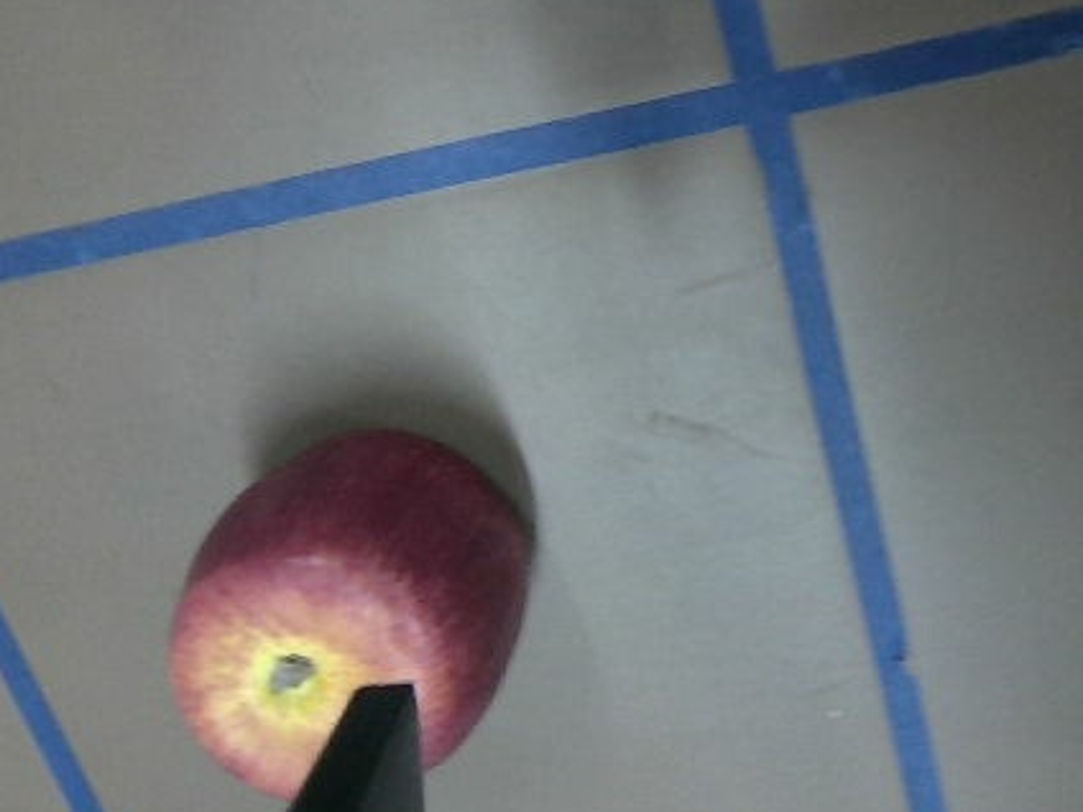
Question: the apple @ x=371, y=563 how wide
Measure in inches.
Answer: 2.9

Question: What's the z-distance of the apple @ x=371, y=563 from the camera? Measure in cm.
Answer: 26.2

